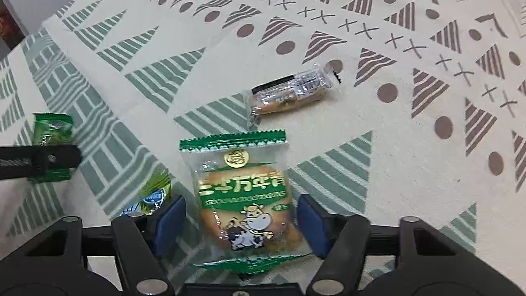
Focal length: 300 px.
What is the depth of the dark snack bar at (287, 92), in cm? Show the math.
True size: about 6.4 cm
Opposite edges: (248, 109), (336, 73)
Size in pixels = sqrt((336 - 248)^2 + (109 - 73)^2) = 95 px
Depth = focal length * true size / size in pixels = 300 * 6.4 / 95 = 20.2 cm
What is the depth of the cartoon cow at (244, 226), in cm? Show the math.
True size: about 1.9 cm
Opposite edges: (226, 229), (270, 224)
Size in pixels = sqrt((270 - 226)^2 + (229 - 224)^2) = 44 px
Depth = focal length * true size / size in pixels = 300 * 1.9 / 44 = 13.0 cm
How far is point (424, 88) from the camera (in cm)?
18.5
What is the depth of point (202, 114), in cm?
21.7
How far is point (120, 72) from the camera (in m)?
0.270
